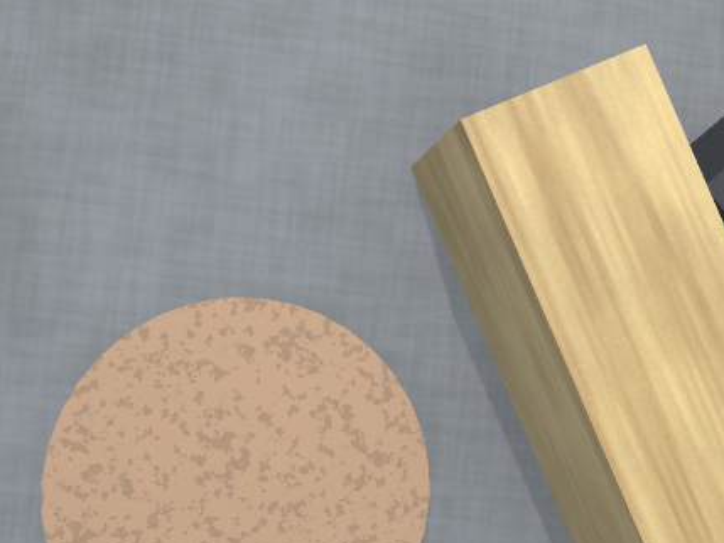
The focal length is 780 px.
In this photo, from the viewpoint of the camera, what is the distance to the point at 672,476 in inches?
6.51

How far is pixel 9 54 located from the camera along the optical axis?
0.648ft

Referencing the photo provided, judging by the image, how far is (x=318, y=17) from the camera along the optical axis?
0.691 feet

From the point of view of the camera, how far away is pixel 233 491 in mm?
194

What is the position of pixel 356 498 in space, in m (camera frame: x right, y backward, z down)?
(-0.001, -0.199, 0.058)

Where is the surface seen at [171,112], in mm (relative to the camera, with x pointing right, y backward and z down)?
(-50, -203, -42)

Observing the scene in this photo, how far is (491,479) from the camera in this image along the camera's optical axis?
0.209 m

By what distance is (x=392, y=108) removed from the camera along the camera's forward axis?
21.2cm

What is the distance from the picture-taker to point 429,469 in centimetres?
20.7

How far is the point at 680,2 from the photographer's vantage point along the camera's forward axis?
0.227 metres
